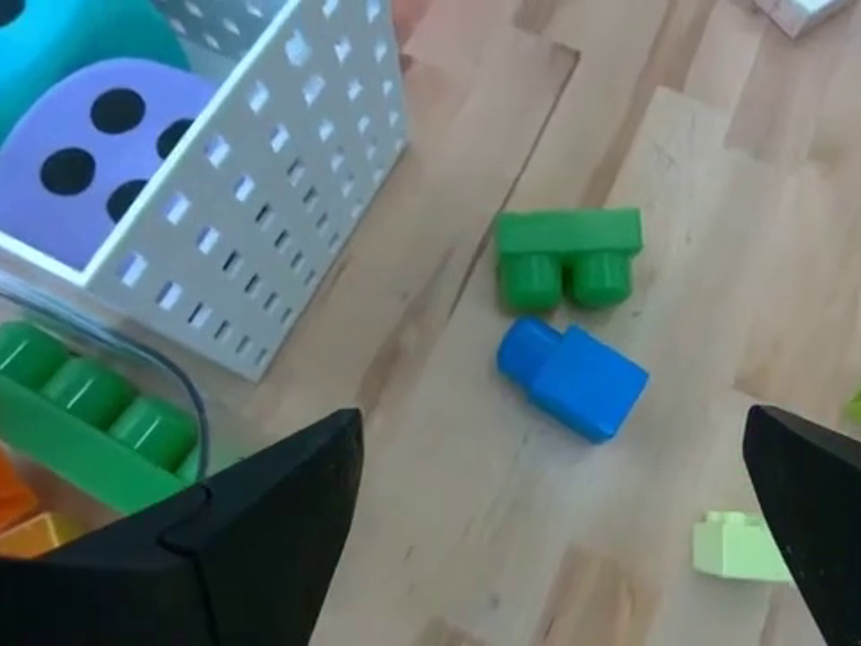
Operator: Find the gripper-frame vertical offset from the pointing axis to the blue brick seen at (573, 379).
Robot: Move 4.3 cm down.
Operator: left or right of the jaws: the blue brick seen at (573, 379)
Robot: For the blue brick seen at (573, 379), it's right.
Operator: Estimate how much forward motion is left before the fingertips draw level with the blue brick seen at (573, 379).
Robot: About 11.4 cm.
